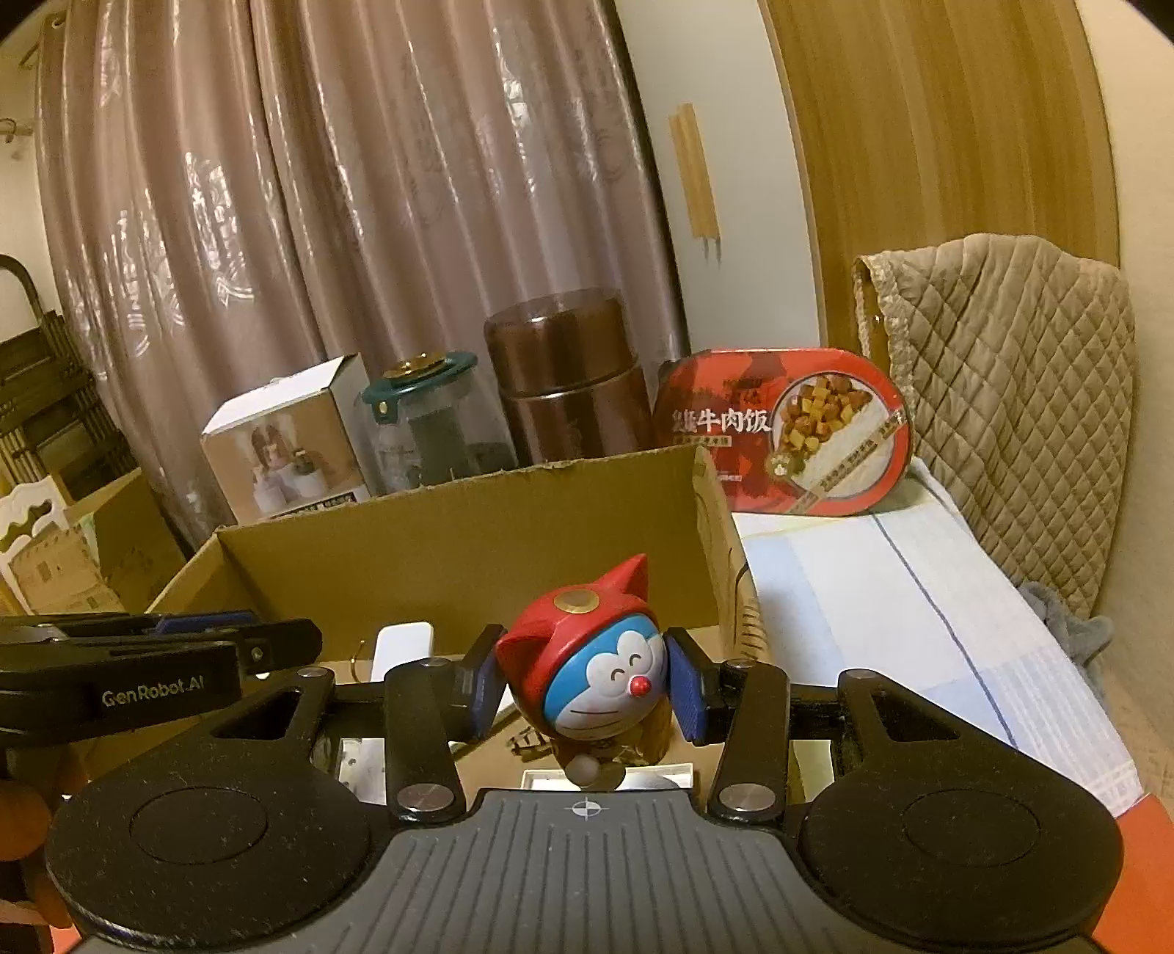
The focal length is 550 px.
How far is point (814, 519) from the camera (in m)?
0.411
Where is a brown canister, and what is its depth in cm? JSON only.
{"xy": [569, 372], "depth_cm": 38.2}
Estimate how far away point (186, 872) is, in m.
0.035
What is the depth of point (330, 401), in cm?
39.3
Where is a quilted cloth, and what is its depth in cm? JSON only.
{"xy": [1012, 359], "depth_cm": 40.7}
